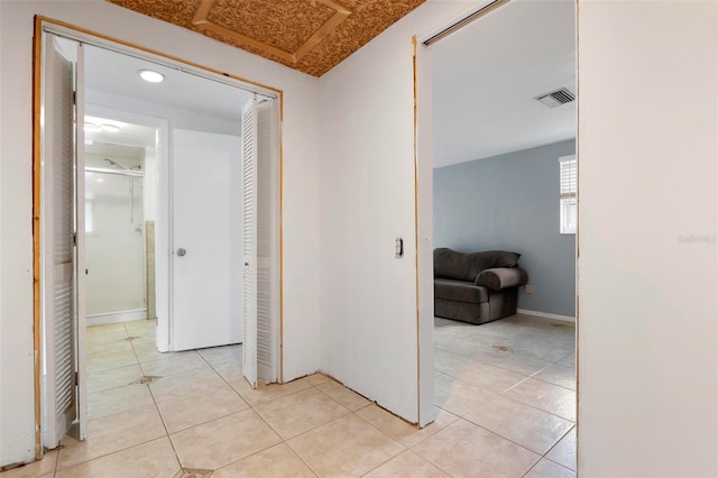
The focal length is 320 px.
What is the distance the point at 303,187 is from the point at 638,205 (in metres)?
2.00

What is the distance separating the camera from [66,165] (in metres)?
1.78

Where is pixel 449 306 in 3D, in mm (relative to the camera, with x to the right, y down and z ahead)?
(1206, 906, 4293)

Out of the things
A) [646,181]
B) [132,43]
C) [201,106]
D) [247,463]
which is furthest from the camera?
[201,106]

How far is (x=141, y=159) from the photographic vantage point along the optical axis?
14.6 feet

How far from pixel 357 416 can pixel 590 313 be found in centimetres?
137

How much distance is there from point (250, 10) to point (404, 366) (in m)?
2.19

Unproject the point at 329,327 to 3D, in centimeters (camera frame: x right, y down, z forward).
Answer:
(-23, 68, 247)

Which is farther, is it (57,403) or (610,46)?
(57,403)

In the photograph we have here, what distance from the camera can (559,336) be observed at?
3551mm

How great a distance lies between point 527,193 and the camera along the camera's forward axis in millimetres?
4664

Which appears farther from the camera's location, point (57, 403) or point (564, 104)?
point (564, 104)

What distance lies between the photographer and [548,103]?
123 inches

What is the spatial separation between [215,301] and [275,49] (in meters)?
2.33

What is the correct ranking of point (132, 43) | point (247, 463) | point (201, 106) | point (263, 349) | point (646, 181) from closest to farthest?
point (646, 181) < point (247, 463) < point (132, 43) < point (263, 349) < point (201, 106)

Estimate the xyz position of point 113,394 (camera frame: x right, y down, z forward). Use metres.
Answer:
(-1.67, 1.06, 2.19)

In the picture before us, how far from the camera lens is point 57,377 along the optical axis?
1.64 m

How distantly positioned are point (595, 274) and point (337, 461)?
53.4 inches

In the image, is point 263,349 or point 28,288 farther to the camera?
point 263,349

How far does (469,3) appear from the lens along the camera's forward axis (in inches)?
60.3

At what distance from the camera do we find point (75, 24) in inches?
65.6

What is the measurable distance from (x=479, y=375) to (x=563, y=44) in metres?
2.45

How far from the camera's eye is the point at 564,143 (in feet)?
14.1
